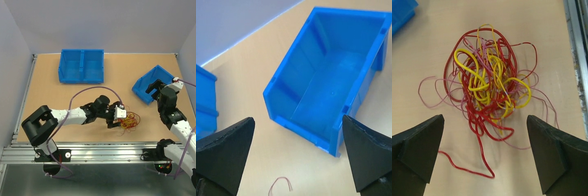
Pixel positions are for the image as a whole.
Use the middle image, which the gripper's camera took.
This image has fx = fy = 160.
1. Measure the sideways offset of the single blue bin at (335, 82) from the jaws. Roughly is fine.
8 centimeters right.
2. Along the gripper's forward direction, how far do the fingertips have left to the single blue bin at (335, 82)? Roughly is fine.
18 centimeters.
